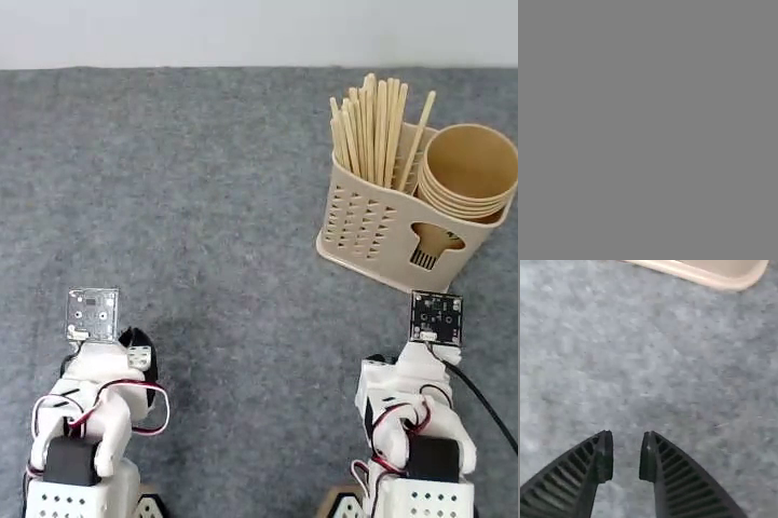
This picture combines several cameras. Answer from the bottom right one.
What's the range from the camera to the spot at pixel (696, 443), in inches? That's 5.8in.
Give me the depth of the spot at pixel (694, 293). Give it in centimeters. Roughly 16.4cm.
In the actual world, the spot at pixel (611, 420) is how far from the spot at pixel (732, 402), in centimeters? Close to 5.7cm.
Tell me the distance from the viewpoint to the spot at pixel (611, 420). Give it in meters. Around 0.151m.
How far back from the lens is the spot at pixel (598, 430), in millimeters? The camera is 150mm from the spot at pixel (598, 430).
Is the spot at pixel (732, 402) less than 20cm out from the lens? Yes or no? Yes.
